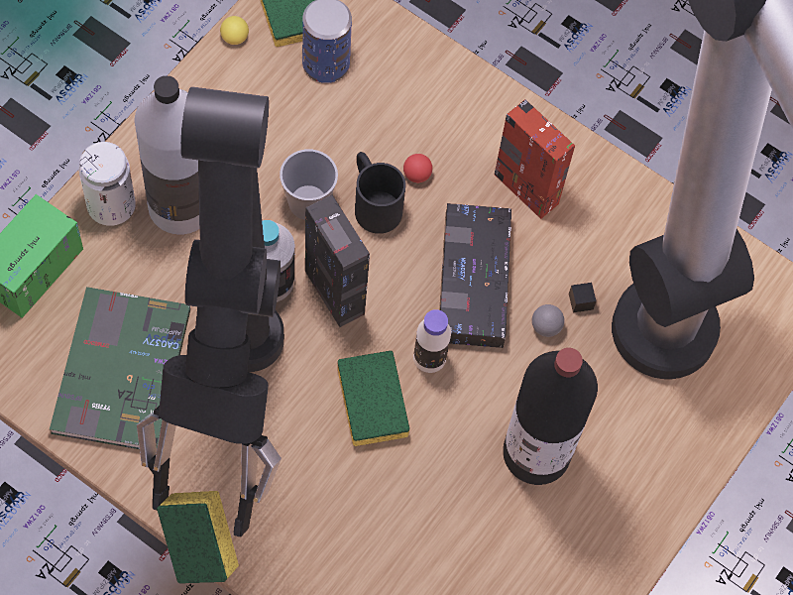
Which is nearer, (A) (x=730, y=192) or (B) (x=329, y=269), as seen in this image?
(A) (x=730, y=192)

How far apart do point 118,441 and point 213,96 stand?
703mm

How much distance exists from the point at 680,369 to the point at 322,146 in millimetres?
576

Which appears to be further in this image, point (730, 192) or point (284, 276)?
point (284, 276)

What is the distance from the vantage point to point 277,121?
8.448 feet

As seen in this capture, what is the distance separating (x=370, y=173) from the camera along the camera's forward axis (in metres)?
2.478

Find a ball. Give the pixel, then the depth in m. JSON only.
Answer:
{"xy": [417, 168], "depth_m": 2.513}

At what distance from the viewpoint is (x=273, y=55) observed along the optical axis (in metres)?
2.618

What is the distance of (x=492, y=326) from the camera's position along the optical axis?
242.5 centimetres

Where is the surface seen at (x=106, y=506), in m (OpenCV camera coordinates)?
(-0.503, 0.362, 3.236)

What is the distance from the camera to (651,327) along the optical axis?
2393 mm

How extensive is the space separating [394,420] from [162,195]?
16.35 inches

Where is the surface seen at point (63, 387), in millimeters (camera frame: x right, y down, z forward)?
(-424, 114, 2381)

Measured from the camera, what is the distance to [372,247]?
250.3cm

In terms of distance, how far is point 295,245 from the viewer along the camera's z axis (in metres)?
2.498

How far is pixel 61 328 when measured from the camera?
243.2cm

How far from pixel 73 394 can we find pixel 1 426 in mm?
958

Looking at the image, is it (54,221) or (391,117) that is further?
(391,117)

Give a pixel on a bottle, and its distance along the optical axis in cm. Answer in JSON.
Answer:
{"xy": [432, 342], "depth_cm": 234.9}
